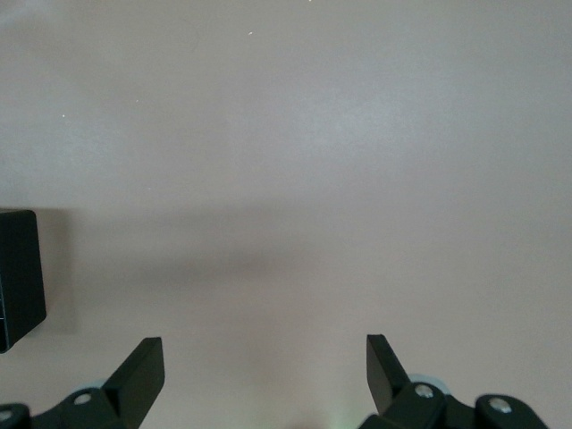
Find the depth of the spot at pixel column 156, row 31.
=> Estimated at 58.9 cm.
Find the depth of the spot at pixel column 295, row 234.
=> Estimated at 63.8 cm.
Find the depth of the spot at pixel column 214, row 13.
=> Estimated at 58.0 cm.
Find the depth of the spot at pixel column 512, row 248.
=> Estimated at 62.2 cm.
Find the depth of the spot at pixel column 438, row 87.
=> Estimated at 58.2 cm.
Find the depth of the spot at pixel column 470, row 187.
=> Estimated at 60.8 cm.
